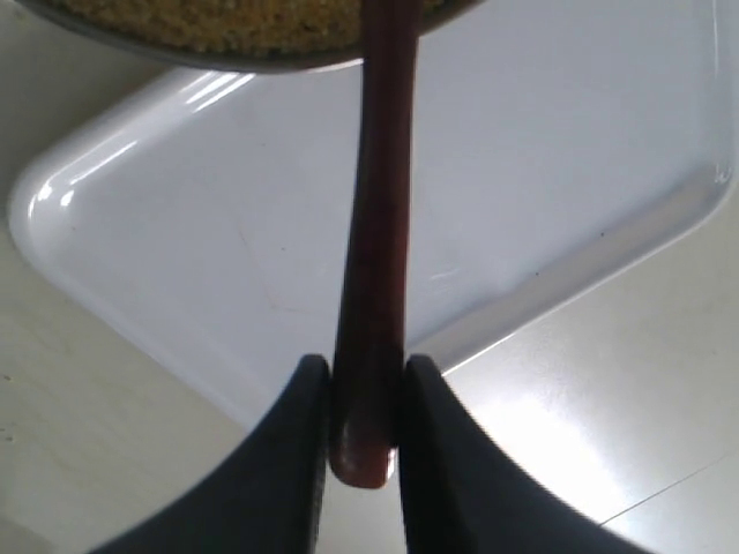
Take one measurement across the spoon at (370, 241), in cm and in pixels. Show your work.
Actual size ≈ 1.1 cm
Edges: (348, 240), (407, 245)
Size in pixels = sqrt((407 - 348)^2 + (245 - 240)^2) = 59 px
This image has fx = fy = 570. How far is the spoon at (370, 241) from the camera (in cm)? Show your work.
Depth = focal length * actual size / size in pixels = 570 * 1.1 / 59 = 10.6 cm
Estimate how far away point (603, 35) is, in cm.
21.3
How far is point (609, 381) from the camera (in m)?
0.366
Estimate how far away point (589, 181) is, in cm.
25.5
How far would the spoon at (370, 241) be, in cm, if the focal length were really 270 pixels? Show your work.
Depth = focal length * actual size / size in pixels = 270 * 1.1 / 59 = 5.0 cm
